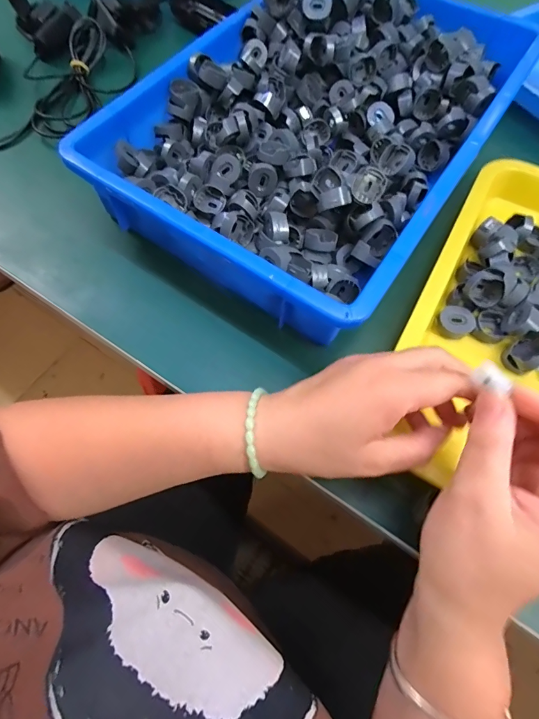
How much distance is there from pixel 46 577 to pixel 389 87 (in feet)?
1.67

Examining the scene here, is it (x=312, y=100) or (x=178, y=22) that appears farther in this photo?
(x=178, y=22)

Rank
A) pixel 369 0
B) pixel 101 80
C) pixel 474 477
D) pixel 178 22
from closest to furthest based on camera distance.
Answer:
pixel 474 477
pixel 369 0
pixel 101 80
pixel 178 22

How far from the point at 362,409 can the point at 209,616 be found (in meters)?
0.17

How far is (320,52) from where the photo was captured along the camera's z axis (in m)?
0.37

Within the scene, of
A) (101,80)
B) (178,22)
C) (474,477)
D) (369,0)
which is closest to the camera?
(474,477)

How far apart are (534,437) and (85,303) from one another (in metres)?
0.35

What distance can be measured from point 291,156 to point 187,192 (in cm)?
10.8

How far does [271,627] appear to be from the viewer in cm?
47.8

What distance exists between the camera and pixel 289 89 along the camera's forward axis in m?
0.39

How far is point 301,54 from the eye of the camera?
36.9 cm

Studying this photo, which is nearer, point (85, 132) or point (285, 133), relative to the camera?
point (85, 132)

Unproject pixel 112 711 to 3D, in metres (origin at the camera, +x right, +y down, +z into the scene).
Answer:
(-0.077, 0.169, 0.184)

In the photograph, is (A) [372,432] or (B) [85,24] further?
(B) [85,24]

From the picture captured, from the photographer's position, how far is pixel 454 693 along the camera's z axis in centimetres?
21.3

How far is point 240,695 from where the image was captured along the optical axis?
0.722ft

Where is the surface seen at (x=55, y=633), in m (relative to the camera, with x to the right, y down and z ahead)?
(-0.103, 0.131, 0.179)

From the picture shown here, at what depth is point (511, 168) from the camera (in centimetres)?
37.4

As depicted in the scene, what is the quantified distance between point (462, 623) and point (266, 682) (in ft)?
0.40

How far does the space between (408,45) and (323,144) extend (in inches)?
5.77

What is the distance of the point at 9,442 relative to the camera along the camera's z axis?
0.811 feet

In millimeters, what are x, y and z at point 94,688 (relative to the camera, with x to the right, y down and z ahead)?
(-87, 161, 187)

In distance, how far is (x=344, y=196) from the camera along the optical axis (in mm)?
304
